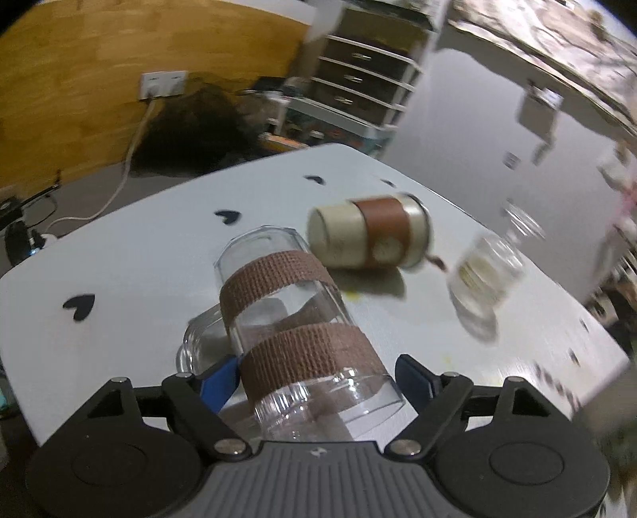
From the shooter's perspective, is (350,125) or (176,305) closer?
(176,305)

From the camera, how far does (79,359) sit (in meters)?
0.154

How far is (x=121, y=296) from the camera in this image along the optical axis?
0.201m

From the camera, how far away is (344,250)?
0.860ft

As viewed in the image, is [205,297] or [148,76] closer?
[205,297]

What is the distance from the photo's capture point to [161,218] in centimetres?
27.9

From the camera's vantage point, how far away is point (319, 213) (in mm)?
263

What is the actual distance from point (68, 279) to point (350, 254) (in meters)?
0.258

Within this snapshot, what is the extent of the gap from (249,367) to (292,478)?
3.18 inches

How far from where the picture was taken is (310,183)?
16.66 inches

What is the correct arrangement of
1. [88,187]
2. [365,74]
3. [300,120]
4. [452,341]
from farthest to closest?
[300,120] → [365,74] → [88,187] → [452,341]

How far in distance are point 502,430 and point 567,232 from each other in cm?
127.8

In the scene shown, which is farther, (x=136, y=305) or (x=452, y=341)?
(x=452, y=341)

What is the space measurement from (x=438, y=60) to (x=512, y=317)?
104.6 centimetres

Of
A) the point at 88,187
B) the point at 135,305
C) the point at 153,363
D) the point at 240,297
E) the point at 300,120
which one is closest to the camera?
the point at 240,297

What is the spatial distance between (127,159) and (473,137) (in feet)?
3.946

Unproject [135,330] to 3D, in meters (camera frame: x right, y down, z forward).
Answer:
(-0.132, 0.029, 0.187)

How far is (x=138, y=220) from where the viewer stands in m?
0.266

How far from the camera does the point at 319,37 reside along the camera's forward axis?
95.6cm

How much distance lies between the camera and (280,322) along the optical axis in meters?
0.133

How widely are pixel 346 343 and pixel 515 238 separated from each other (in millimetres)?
274

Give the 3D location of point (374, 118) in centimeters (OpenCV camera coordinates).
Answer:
(19.8, -59.3, 88.6)

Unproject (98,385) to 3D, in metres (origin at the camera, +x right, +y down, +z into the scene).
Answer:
(-0.143, 0.062, 0.149)
